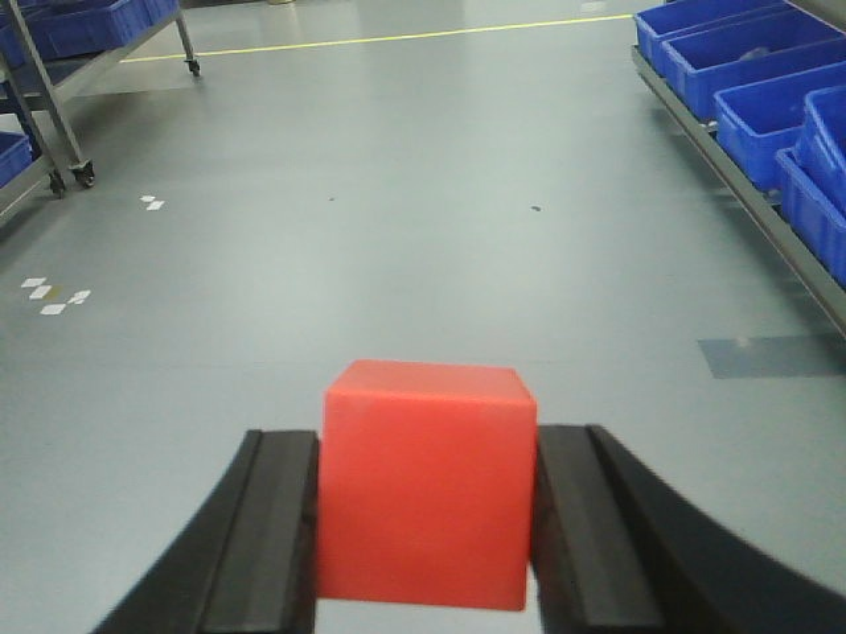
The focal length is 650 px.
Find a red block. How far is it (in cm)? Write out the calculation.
Location: (427, 448)
Edge pixels: (418, 602), (434, 365)
Apparent size = √((434 − 418)² + (602 − 365)²) = 238 px
Physical size ≈ 4.1 cm
Depth = focal length × physical size ÷ apparent size = 650 × 4.1 ÷ 238 = 11.2 cm
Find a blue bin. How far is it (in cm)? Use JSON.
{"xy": [730, 66], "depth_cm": 173.2}
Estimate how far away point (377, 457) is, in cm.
10.7
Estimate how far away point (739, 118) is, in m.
1.55
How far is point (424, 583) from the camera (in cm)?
11.2
